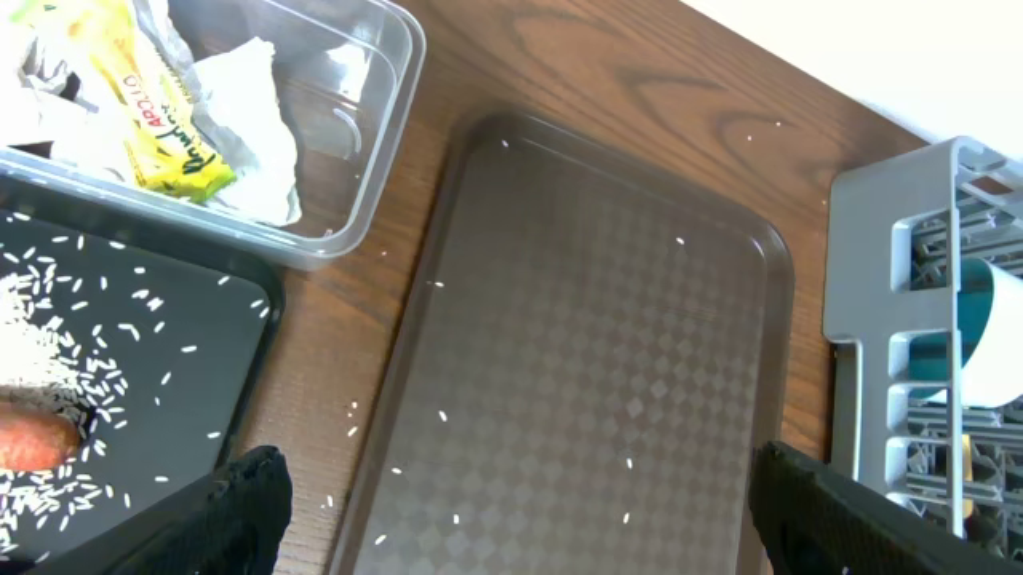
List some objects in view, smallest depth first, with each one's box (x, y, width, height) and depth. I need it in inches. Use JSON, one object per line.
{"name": "reddish brown food item", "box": [0, 402, 78, 69], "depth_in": 9.1}
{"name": "yellow plastic wrapper", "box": [11, 0, 224, 201], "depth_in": 9.8}
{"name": "white crumpled tissue", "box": [0, 0, 302, 227], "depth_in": 10.9}
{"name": "black tray", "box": [0, 177, 285, 396], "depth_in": 11.0}
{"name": "clear plastic container", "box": [0, 0, 425, 270], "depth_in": 11.8}
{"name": "teal and white cup", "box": [910, 259, 113, 150], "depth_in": 14.0}
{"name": "brown serving tray", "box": [331, 113, 462, 462], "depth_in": 14.2}
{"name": "gray dish rack", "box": [823, 137, 200, 424], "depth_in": 16.4}

